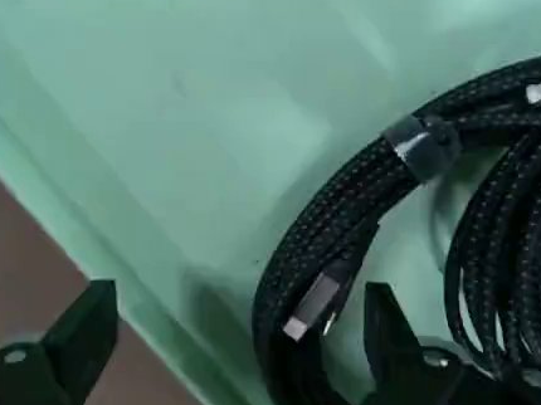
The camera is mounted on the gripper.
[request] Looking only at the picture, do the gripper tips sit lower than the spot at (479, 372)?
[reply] No.
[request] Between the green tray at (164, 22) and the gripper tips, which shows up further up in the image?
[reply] In the image, the green tray at (164, 22) appears further up.
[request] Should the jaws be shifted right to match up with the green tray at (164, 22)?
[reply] No.
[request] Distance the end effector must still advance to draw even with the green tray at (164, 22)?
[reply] Something like 0.9 inches.
